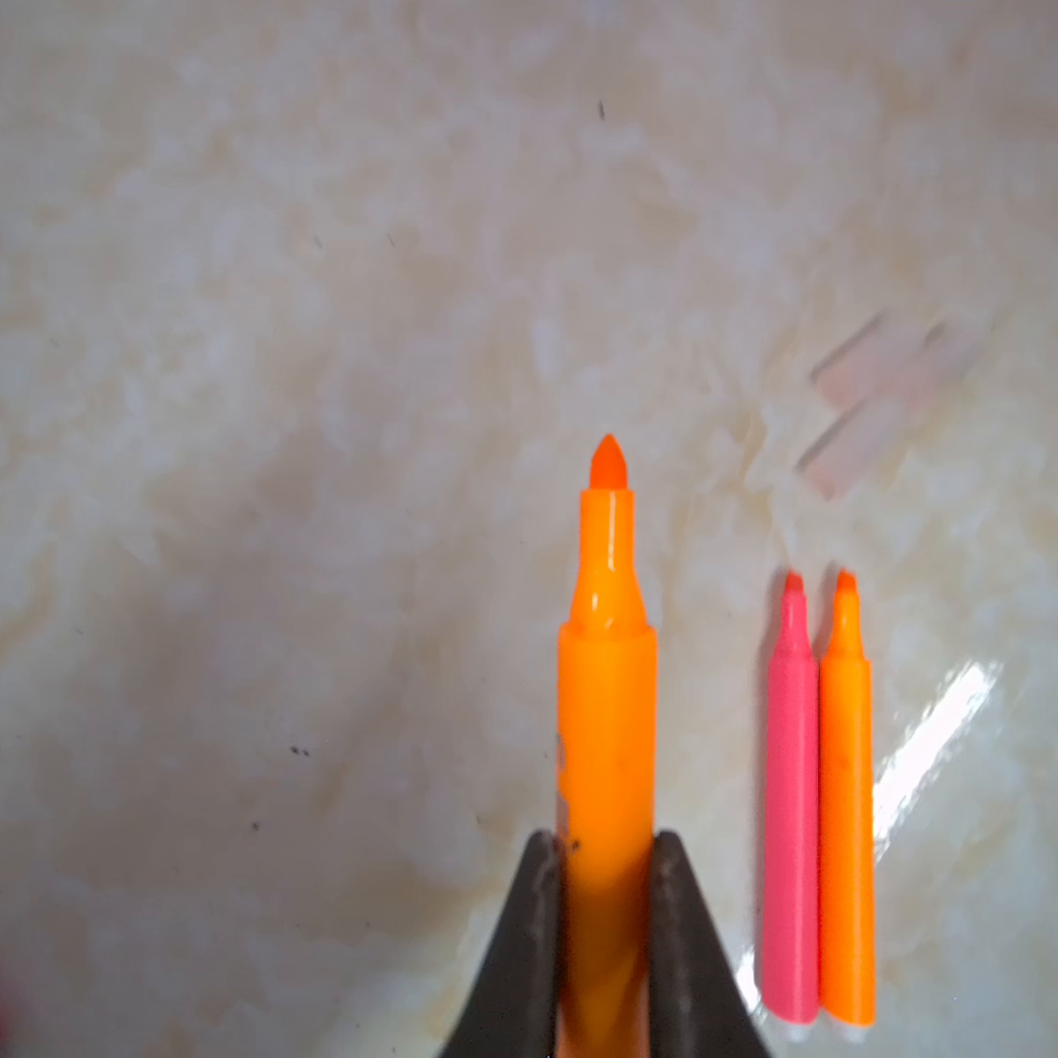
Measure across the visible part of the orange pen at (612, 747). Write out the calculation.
Real span ~ 1.3 cm
Edge pixels: (558, 746), (654, 748)
Span in pixels = sqrt((654 - 558)**2 + (748 - 746)**2) = 96 px
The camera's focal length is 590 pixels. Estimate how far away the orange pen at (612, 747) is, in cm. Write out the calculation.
Distance = focal length * real span / span in pixels = 590 * 1.3 / 96 = 8.0 cm
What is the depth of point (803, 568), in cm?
20.2
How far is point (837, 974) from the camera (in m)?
0.17
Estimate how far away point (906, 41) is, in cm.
24.1
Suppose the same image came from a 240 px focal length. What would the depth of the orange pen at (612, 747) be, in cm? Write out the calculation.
Distance = focal length * real span / span in pixels = 240 * 1.3 / 96 = 3.2 cm
